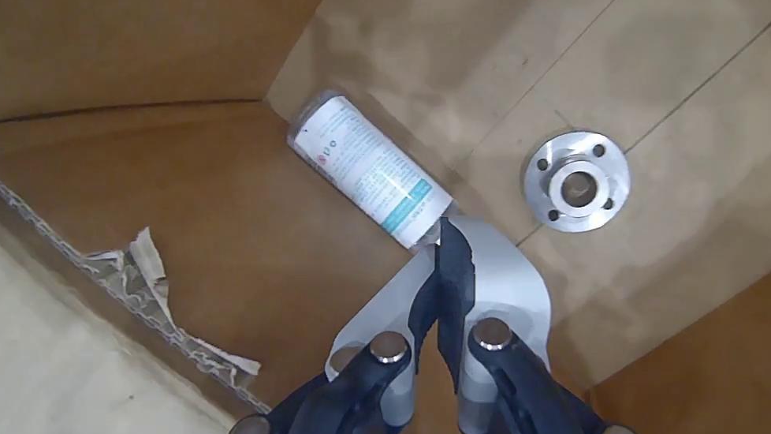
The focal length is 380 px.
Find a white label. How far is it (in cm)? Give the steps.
Position in the image: (337, 140)
Edge pixels: (348, 197), (394, 144)
Size in pixels = sqrt((394 - 348)**2 + (197 - 144)**2) = 70 px
Actual size ~ 3.9 cm
Distance = focal length * actual size / size in pixels = 380 * 3.9 / 70 = 21.2 cm
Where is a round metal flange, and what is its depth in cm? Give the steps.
Position in the image: (575, 184)
Edge pixels: (523, 181), (629, 181)
Size in pixels = 629 - 523 = 106 px
Actual size ~ 5.9 cm
Distance = focal length * actual size / size in pixels = 380 * 5.9 / 106 = 21.2 cm
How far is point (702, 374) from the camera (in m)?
0.204
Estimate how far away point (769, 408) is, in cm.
16.2
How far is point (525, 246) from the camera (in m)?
0.236
